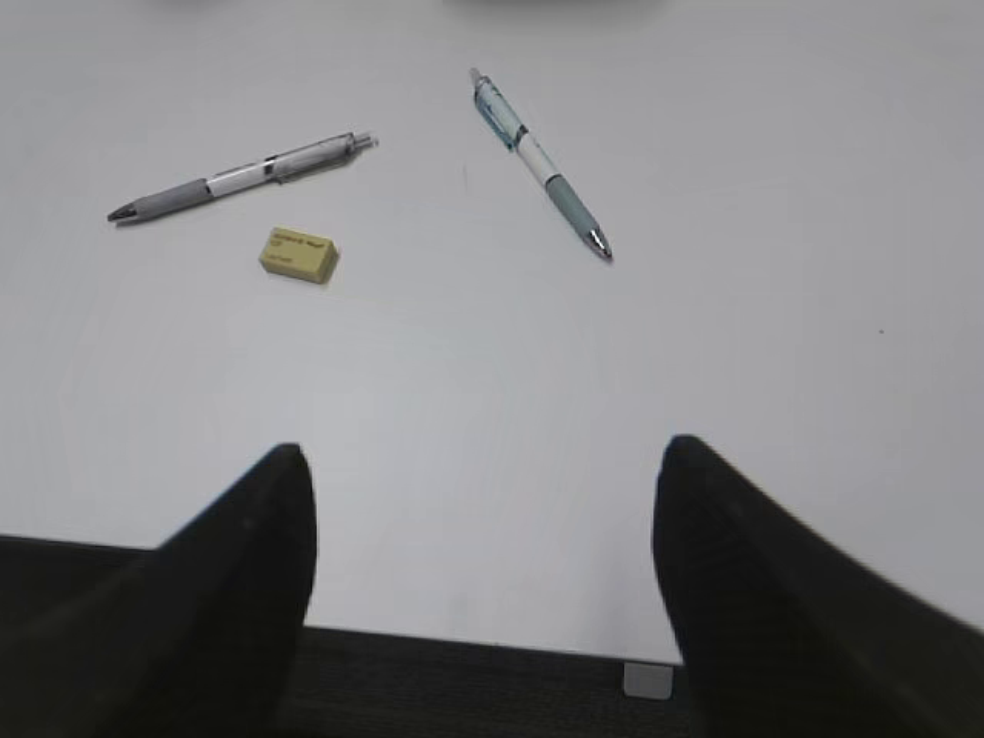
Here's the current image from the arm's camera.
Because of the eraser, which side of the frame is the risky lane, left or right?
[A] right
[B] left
[B]
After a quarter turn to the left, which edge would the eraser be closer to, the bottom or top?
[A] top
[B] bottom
[B]
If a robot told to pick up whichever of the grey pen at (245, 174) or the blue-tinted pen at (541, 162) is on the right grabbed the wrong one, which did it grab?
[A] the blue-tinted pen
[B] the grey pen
[B]
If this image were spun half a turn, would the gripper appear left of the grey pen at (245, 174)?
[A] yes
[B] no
[A]
